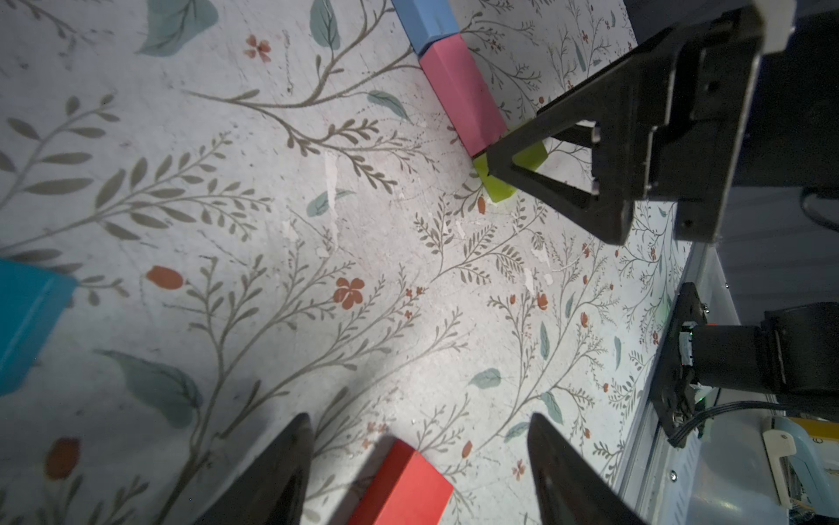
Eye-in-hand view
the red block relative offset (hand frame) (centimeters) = left by 0.6; down by 3.9; forward by 0.4
